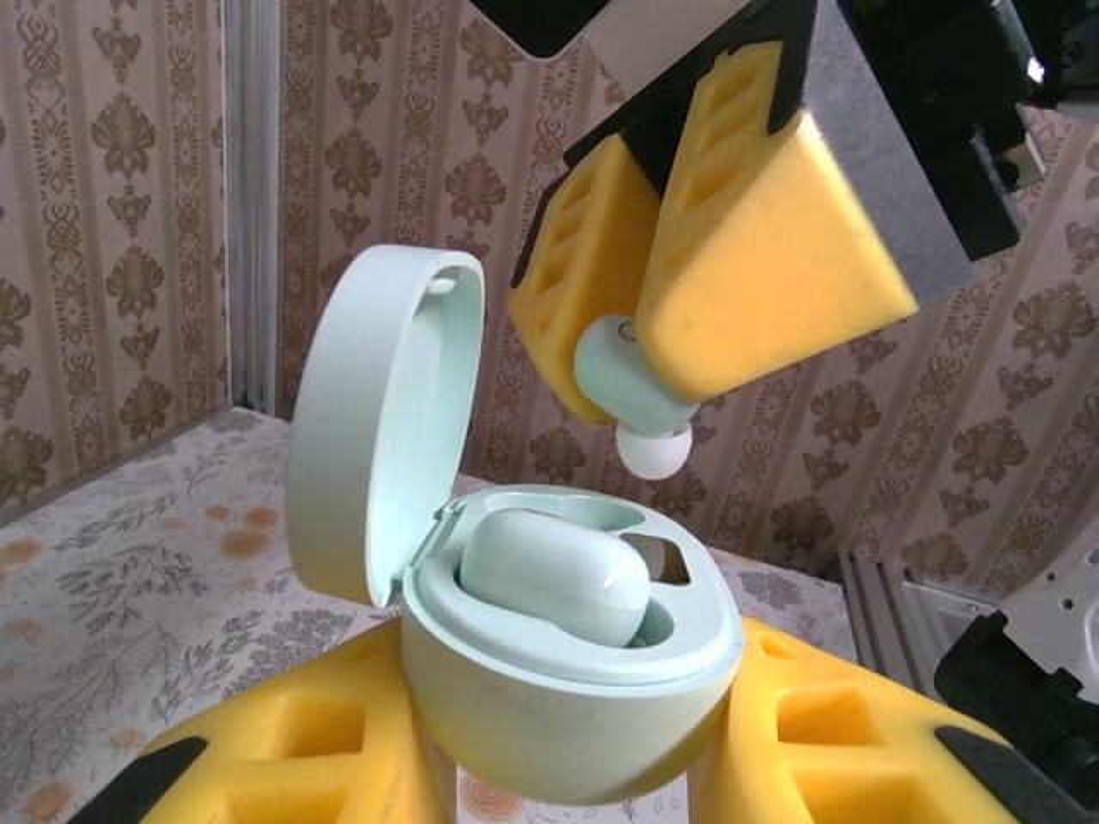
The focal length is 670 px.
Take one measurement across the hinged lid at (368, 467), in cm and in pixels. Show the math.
Actual size ~ 3.7 cm
Edge pixels: (336, 597), (423, 249)
Size in the image = sqrt((423 - 336)**2 + (597 - 249)**2) = 359 px
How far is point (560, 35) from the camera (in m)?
0.148
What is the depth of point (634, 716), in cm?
6.1
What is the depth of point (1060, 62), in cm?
18.5
